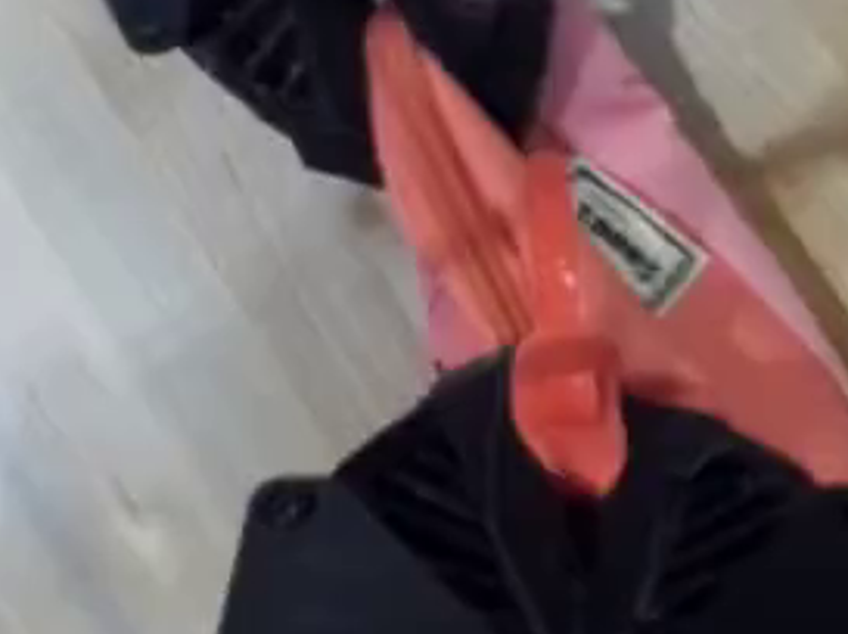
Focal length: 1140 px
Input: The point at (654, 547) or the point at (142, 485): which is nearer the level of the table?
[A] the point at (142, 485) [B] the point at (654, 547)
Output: A
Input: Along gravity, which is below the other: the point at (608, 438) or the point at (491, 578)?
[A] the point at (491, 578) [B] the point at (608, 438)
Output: B
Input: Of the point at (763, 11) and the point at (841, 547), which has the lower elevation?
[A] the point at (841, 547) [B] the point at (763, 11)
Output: B
